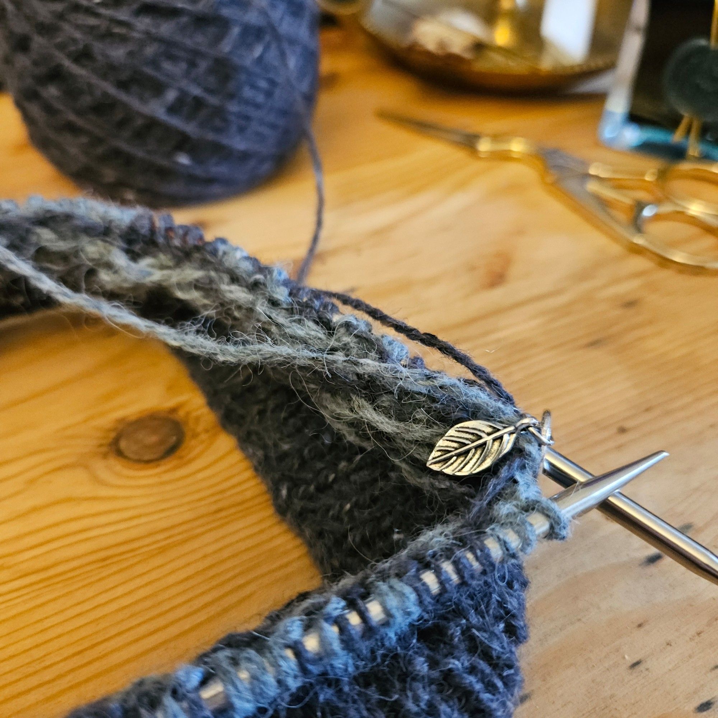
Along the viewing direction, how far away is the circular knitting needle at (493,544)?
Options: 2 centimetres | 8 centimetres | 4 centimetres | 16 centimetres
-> 16 centimetres
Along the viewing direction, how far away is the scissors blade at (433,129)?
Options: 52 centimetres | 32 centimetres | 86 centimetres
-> 32 centimetres
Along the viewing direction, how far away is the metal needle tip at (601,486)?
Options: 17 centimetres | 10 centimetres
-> 17 centimetres
